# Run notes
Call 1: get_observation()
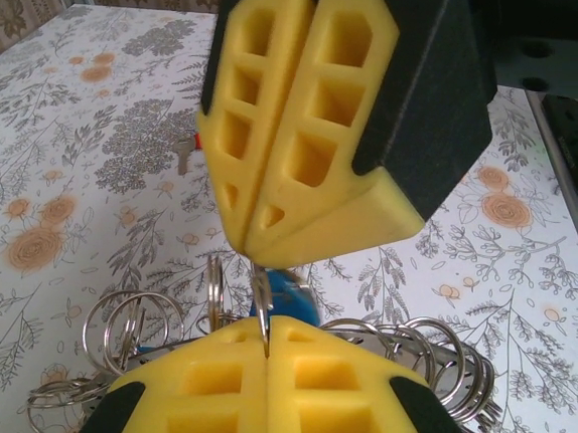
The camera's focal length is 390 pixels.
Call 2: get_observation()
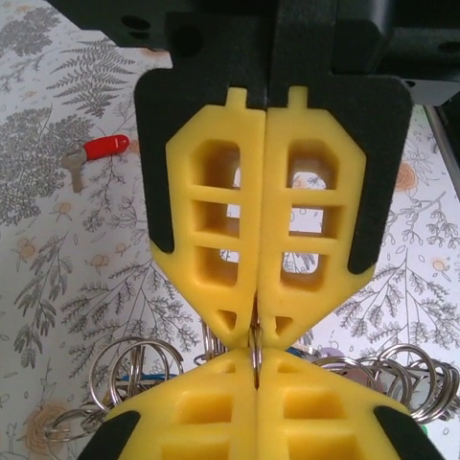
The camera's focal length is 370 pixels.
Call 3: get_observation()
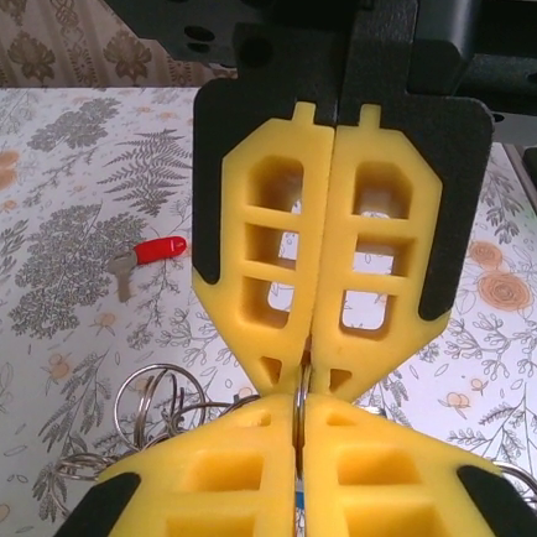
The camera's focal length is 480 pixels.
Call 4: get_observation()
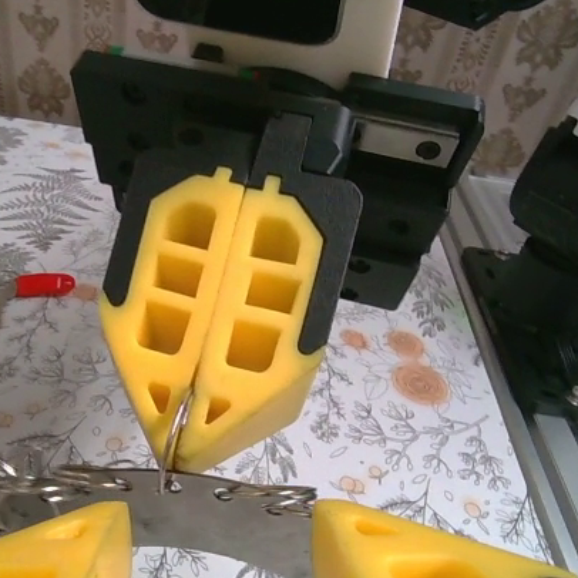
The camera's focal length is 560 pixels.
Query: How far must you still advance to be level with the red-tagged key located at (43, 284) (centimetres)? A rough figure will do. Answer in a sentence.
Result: In the gripper's forward direction, the gap from the tips to the red-tagged key located at (43, 284) measures 31 centimetres.
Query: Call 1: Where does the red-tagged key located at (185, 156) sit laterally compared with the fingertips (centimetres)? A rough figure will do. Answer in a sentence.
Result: Laterally, the red-tagged key located at (185, 156) lies away from the gripper tips by 8 centimetres to the left.
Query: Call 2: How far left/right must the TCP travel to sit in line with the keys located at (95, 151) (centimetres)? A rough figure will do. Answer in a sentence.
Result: To line the gripper up with the keys located at (95, 151), it needs to move 15 centimetres to the left.
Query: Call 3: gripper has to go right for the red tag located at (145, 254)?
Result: no
